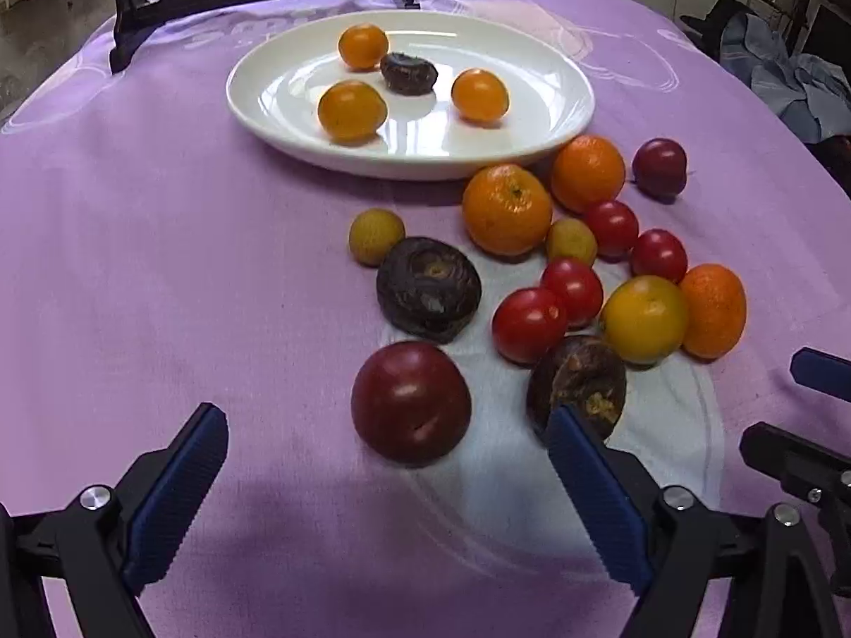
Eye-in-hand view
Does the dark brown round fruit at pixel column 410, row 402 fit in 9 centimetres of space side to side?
Yes.
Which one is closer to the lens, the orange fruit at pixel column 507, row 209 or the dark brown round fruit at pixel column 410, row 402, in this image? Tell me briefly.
The dark brown round fruit is in front.
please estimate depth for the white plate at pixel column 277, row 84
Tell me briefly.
It's 29.5 centimetres away.
